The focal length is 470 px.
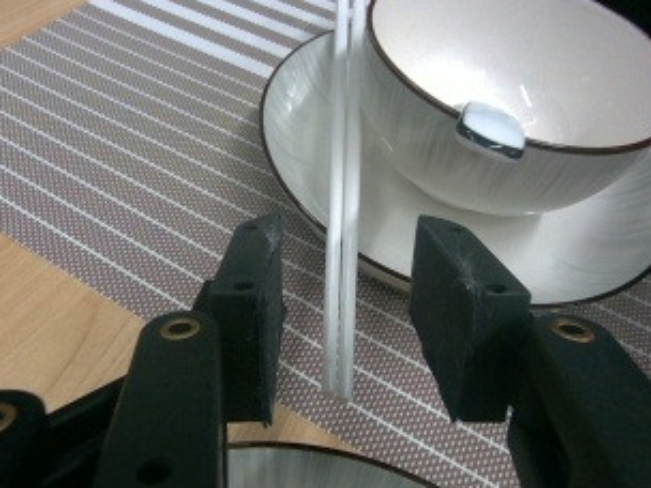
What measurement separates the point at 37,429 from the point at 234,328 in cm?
3.0

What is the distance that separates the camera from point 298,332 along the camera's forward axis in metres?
0.17

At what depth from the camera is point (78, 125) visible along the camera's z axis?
22.4 cm

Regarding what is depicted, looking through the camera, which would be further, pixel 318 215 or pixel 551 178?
pixel 318 215

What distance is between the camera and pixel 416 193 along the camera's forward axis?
20.9 cm

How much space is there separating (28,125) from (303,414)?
7.50 inches

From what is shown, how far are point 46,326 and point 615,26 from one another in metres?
0.25

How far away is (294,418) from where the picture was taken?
0.510ft

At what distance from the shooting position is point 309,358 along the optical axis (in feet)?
0.55

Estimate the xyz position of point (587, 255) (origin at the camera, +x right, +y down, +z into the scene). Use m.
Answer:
(0.107, 0.005, 0.194)

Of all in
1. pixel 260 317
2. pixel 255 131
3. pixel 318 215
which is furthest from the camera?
pixel 255 131

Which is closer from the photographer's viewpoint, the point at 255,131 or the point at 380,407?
the point at 380,407

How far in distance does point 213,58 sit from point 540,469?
0.860ft

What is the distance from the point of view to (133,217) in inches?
7.69

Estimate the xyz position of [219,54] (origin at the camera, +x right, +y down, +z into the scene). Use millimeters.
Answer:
(-63, -112, 270)

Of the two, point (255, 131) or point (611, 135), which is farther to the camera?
point (255, 131)

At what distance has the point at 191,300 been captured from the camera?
176 millimetres

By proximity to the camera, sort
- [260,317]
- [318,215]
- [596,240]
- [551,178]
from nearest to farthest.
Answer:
1. [260,317]
2. [551,178]
3. [318,215]
4. [596,240]

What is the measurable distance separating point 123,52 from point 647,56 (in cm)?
25.6

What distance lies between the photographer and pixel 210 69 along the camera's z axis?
0.857 feet

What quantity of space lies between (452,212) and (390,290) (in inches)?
1.85

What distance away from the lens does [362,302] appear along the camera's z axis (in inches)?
7.27

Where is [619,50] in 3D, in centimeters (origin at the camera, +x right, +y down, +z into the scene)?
(11.8, -7.8, 19.0)
